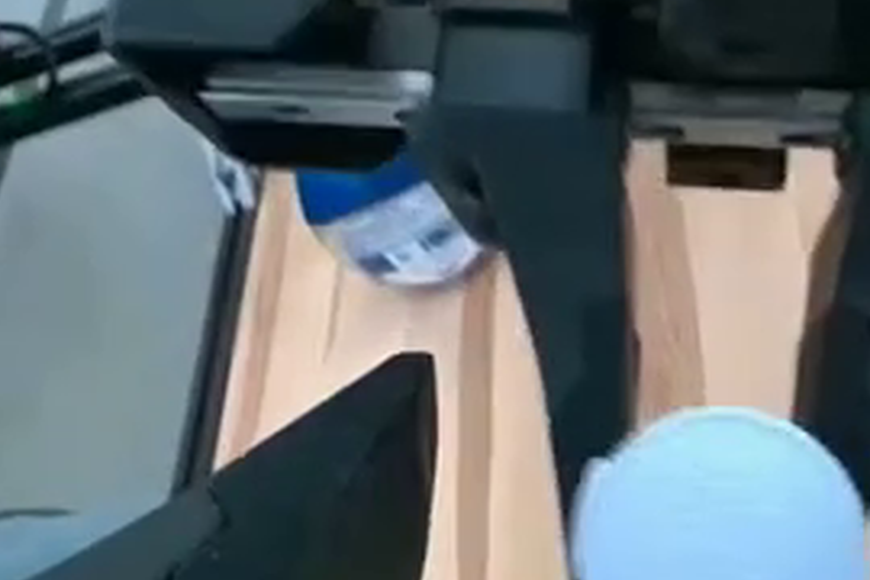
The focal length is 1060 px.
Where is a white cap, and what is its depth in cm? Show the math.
Pixel: (716, 549)
Endpoints: (571, 555), (865, 555)
Span in pixels = 865 − 571 = 294 px
Physical span ≈ 2.7 cm
Depth = focal length × physical span / span in pixels = 1060 × 2.7 / 294 = 9.7 cm
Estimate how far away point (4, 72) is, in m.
0.68
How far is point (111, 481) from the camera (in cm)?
159.9
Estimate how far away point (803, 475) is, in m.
0.10
